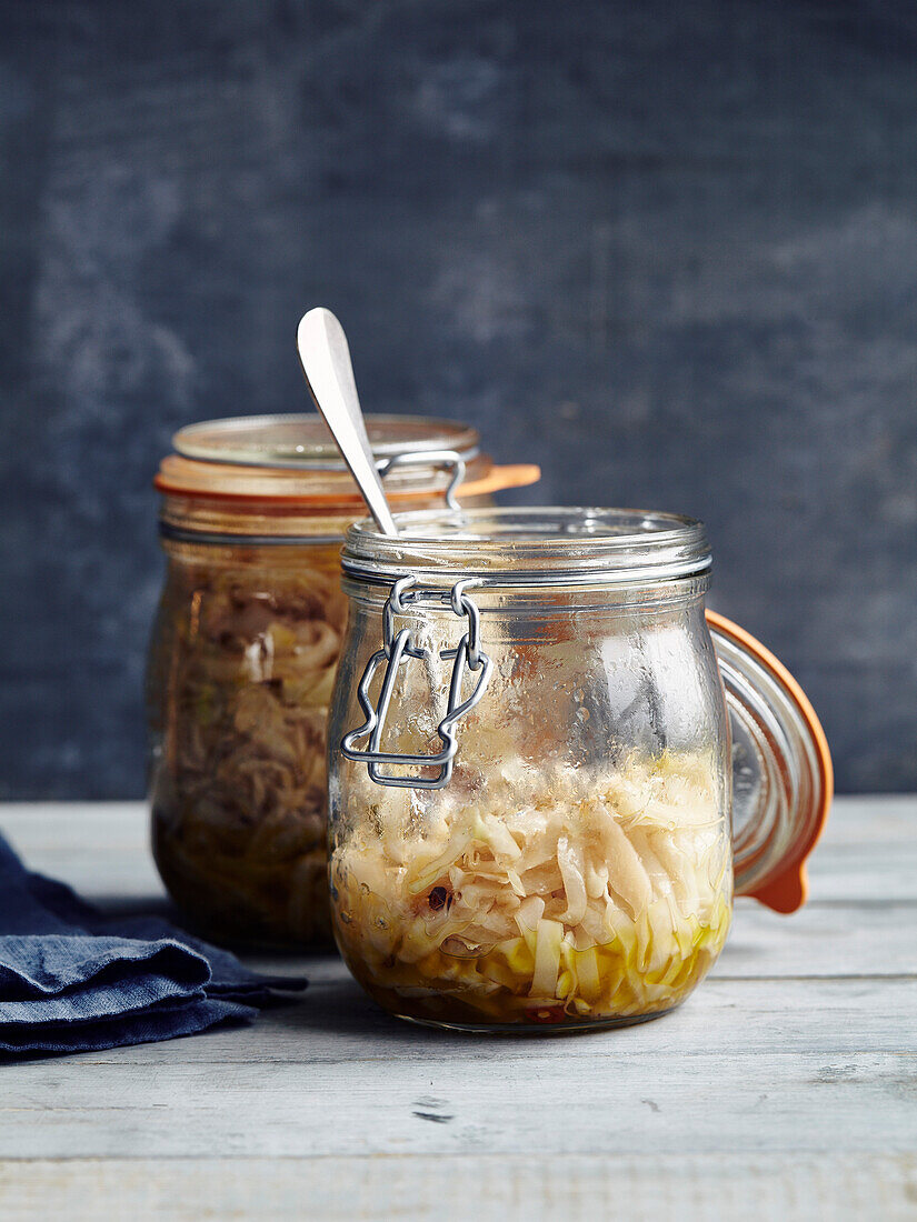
Question: Looking at this picture, how long is the shredded cabbage at (537, 892), in mm?
Answer: Looks like 98 mm.

Question: What is the longest dimension of the glass jar at (266, 654), in mm?
Answer: Roughly 149 mm.

Question: How far from the glass jar at (266, 654) is the shredded cabbage at (537, 892), in mm?
Answer: About 121 mm.

Question: Can u tell how long the orange rubber gasket on lid at (337, 500) is
[mm]
Answer: Looks like 112 mm.

Question: Give me the direct distance from the orange rubber gasket on lid at (337, 500) to the orange rubber seal at (797, 855). [mm]
Answer: ~164 mm

Question: So how far away from us is the glass jar at (266, 654) in this picture, in mm?
Answer: Approximately 627 mm.

